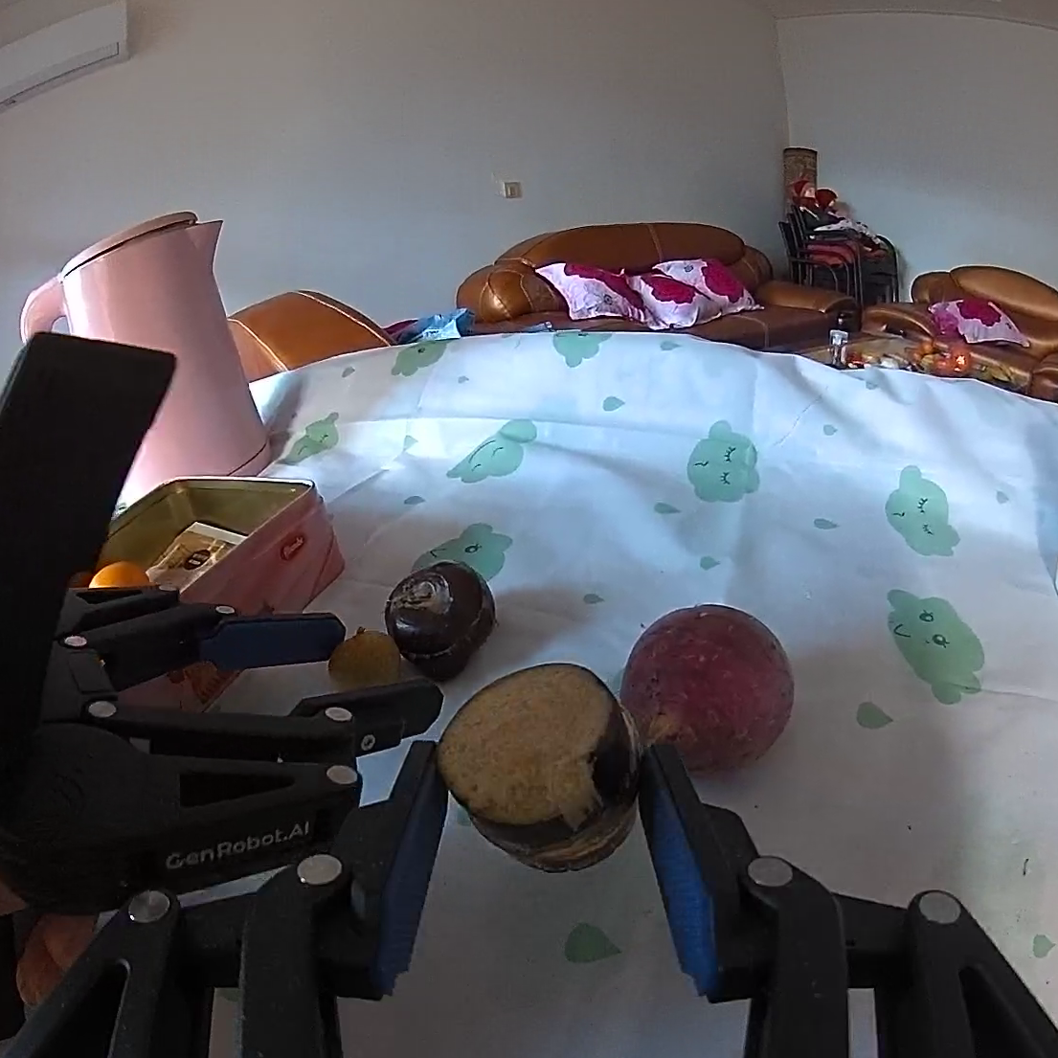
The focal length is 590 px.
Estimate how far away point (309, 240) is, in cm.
202.9
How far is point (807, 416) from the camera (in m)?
0.315
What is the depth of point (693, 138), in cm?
273.4
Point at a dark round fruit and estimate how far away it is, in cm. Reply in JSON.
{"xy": [438, 614], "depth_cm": 21.4}
